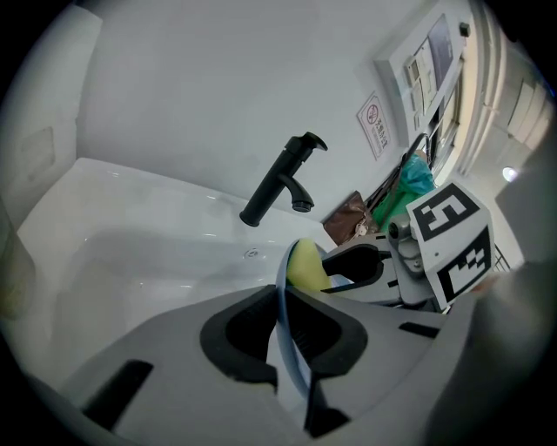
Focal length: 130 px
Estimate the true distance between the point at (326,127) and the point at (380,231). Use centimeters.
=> approx. 58 centimeters
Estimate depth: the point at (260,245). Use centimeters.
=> approx. 25 centimeters
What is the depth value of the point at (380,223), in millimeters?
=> approx. 574 millimeters
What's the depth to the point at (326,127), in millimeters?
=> approx. 283 millimeters
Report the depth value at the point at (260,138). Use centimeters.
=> approx. 25 centimeters
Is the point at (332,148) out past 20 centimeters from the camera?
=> yep
